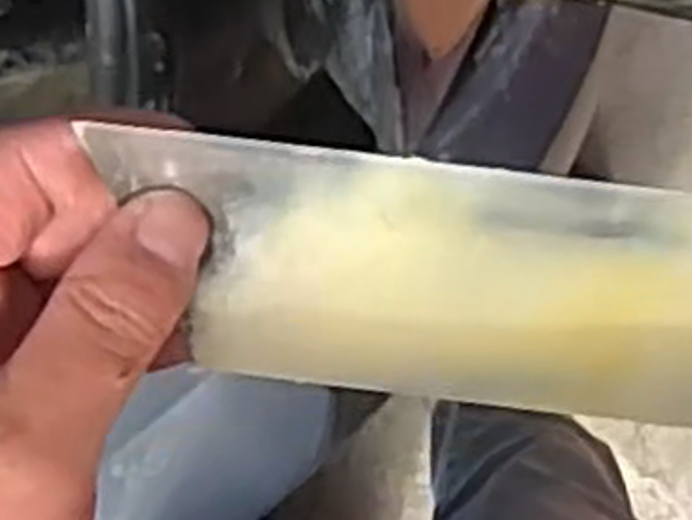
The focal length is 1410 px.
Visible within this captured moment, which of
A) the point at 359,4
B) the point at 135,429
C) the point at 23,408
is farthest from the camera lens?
the point at 135,429

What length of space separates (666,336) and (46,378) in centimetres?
12.5

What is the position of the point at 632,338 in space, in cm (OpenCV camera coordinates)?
(6.0, 1.7, 29.3)

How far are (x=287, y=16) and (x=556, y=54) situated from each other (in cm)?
22.2

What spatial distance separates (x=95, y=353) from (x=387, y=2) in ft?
0.574

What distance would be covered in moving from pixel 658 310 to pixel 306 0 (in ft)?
0.624

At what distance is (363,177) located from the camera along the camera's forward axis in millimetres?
267

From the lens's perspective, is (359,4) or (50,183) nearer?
(50,183)

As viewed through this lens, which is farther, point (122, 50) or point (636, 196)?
point (122, 50)

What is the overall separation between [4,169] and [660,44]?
1.248 m

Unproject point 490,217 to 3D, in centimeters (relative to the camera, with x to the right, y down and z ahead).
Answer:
(2.8, -0.8, 27.1)

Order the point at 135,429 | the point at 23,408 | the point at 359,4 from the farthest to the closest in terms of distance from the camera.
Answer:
the point at 135,429, the point at 359,4, the point at 23,408

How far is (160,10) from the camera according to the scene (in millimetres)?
412

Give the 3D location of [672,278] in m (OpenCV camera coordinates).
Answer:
(0.065, 0.004, 0.277)

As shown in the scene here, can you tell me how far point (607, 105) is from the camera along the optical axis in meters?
1.487

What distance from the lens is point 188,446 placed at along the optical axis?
2.580 ft

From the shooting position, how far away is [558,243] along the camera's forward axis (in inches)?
10.81

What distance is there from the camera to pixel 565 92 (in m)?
0.662

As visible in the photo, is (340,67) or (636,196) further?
(340,67)

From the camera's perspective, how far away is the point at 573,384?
0.305m

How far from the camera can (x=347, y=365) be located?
30.9 cm

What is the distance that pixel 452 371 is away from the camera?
1.010ft

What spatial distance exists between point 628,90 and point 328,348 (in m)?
1.217
